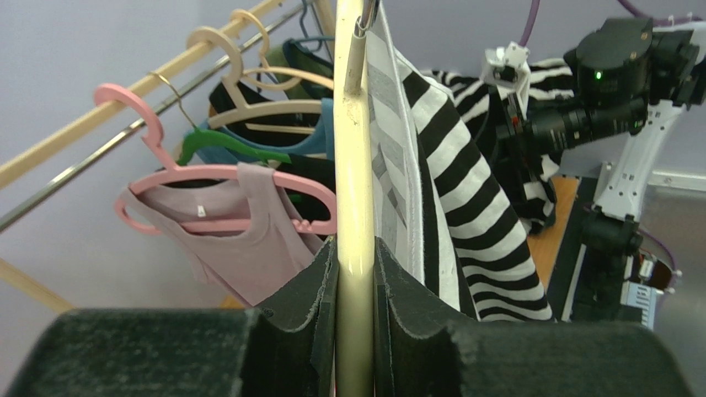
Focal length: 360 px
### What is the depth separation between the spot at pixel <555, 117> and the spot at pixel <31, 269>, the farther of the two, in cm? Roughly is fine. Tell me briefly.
by 22 cm

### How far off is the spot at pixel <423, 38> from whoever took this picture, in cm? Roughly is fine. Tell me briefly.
91 cm or so.

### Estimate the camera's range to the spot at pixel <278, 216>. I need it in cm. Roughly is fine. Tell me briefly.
Close to 42 cm.

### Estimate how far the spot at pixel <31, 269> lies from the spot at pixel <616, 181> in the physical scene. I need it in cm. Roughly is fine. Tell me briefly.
Best guess: 101 cm.

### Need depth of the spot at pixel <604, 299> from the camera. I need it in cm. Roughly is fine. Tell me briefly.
Its depth is about 65 cm.

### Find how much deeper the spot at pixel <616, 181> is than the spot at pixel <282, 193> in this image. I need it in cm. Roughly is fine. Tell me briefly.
About 19 cm further away.

